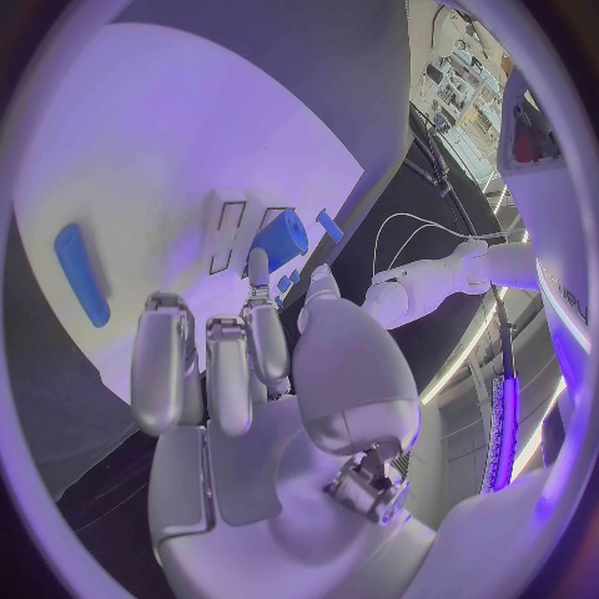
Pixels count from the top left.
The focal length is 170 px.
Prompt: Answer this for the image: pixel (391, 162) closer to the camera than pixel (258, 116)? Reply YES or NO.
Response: NO

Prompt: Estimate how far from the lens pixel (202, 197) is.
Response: 9 centimeters

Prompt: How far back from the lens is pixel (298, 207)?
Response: 19 centimeters

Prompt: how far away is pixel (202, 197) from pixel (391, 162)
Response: 50 centimeters

